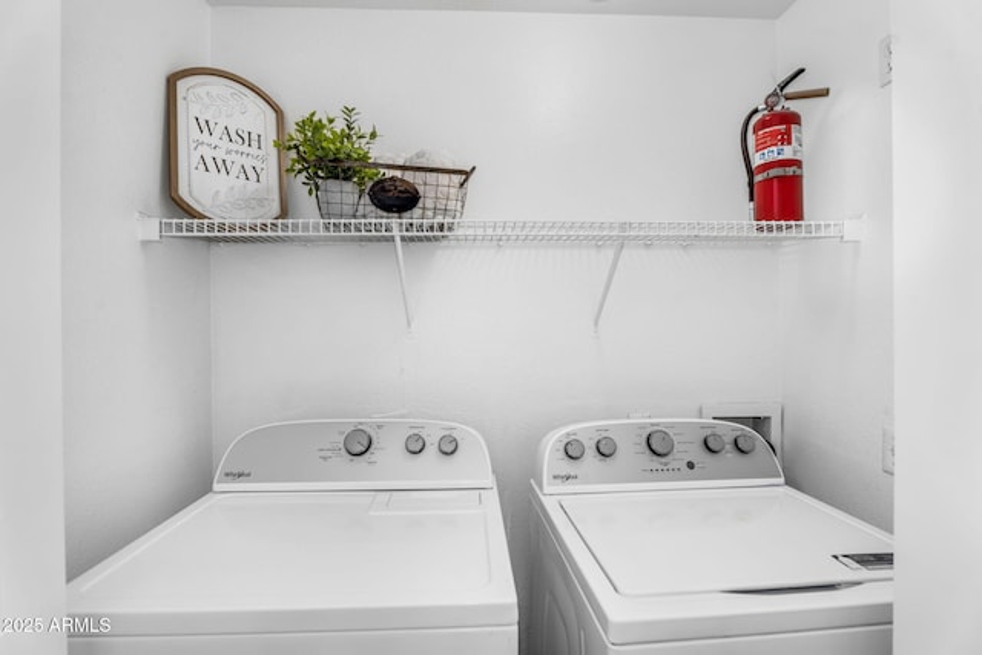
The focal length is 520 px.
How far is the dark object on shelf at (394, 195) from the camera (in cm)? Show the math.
Endpoints: (367, 195), (420, 195)
Actual size ≈ 13.4 cm
Apparent size = 420 − 367 = 53 px
Distance from the camera = focal length × actual size / apparent size = 520 × 13.4 / 53 = 131.5 cm
